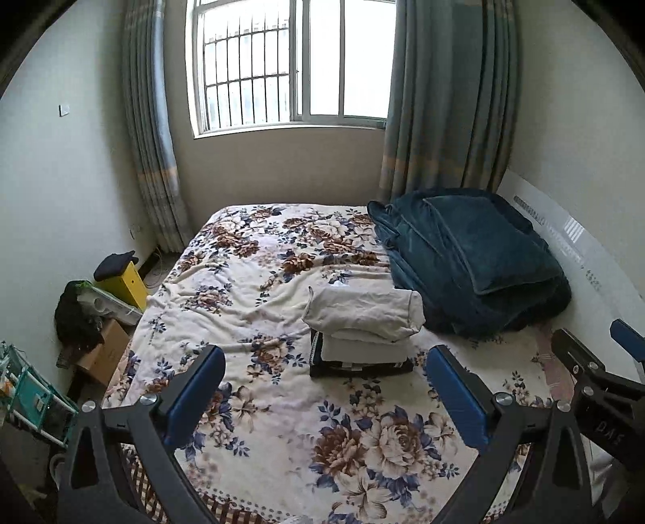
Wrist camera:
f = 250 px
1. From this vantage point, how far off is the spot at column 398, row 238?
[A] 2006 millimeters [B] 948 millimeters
[B] 948 millimeters
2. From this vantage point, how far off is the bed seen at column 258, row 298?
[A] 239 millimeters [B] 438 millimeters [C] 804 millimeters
[C] 804 millimeters
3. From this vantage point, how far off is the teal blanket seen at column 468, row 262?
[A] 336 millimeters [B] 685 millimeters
[B] 685 millimeters
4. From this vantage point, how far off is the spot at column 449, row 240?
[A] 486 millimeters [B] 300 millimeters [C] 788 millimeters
[C] 788 millimeters
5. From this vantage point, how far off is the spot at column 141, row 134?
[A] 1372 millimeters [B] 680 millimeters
[A] 1372 millimeters
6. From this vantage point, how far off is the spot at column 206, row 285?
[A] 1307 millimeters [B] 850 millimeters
[B] 850 millimeters
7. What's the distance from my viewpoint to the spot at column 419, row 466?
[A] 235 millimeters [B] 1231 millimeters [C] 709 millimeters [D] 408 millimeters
[D] 408 millimeters
